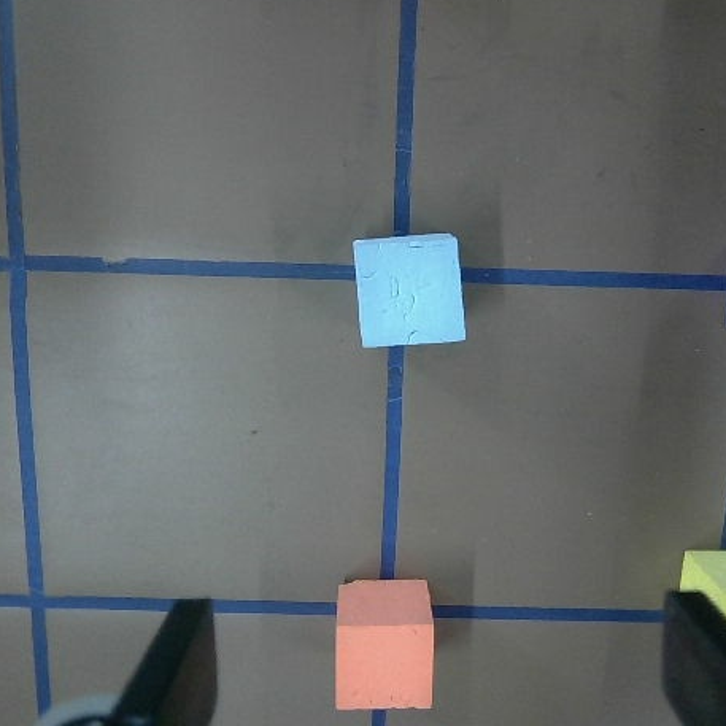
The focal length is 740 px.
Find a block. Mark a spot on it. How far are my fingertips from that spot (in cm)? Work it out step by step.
Where the fingertips would meet: at (434, 610), depth ≈ 16.0 cm
Block: at (385, 615), depth ≈ 47.5 cm
Forward = object depth - fingertip depth = 47.5 - 16.0 = 31.5 cm
Right of the fingertips ≈ -0.8 cm
Down from the fingertips ≈ 11.7 cm
Total distance = √(forward² + right² + down²) = √(31.5² + (-0.8)² + 11.7²) = 33.6 cm
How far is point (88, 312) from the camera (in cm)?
47.8
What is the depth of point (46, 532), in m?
0.51
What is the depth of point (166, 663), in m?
0.12
